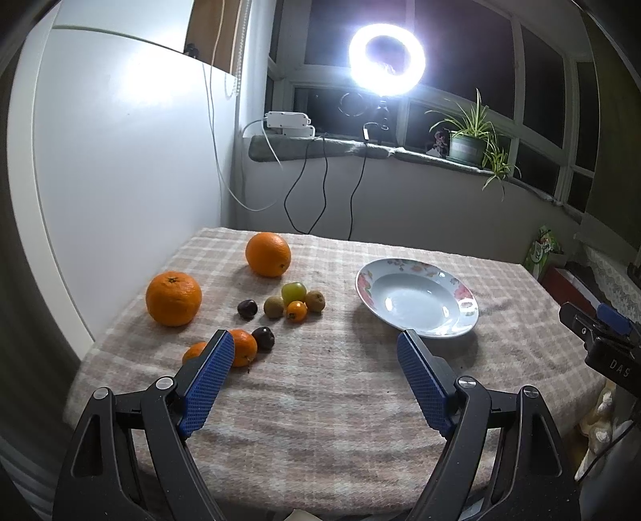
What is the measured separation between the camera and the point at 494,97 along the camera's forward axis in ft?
3.340

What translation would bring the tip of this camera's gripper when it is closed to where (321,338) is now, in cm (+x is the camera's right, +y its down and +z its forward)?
(0.7, 4.5, 13.7)

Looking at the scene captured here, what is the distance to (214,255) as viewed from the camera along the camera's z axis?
412 mm

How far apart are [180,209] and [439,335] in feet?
1.632

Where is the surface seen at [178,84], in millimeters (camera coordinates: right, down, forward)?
(-258, -341, 312)

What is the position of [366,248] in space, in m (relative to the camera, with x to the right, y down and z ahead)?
(0.101, -0.036, 0.482)

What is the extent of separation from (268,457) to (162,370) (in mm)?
139

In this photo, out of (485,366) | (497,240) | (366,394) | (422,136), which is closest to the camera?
(366,394)

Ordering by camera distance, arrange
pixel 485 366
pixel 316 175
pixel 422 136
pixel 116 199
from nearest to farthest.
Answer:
pixel 485 366 < pixel 116 199 < pixel 316 175 < pixel 422 136

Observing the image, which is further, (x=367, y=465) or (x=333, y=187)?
(x=333, y=187)

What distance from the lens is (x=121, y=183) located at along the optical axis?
257 mm

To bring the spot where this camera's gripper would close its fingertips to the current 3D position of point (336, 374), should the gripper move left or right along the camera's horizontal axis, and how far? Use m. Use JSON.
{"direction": "right", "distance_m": 0.021}

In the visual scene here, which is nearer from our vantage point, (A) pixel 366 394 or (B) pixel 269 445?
(B) pixel 269 445

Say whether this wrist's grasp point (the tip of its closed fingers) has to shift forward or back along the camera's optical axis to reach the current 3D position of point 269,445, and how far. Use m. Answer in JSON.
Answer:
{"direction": "forward", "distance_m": 0.026}

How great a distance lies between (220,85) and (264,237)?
46.6 centimetres

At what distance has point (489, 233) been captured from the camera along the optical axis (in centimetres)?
74.4

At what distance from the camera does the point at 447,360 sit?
0.787 feet

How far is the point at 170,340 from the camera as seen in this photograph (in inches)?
9.41

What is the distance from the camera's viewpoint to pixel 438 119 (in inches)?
45.31

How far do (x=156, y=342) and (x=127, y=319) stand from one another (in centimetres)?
7.2

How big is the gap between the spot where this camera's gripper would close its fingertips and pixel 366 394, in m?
0.124

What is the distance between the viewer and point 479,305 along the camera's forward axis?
336 millimetres

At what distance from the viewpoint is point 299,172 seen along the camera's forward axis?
0.680m

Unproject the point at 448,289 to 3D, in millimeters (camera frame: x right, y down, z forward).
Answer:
(203, 35, 335)

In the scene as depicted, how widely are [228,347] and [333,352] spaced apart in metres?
0.166

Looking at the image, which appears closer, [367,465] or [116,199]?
[367,465]

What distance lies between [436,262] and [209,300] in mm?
418
